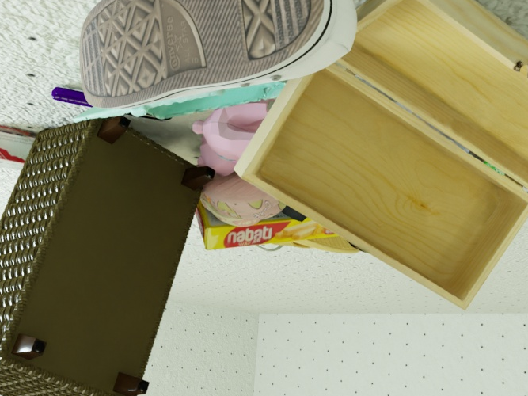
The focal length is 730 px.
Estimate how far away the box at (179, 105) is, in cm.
69.6
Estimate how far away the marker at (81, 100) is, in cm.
79.5
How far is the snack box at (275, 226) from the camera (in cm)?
97.9
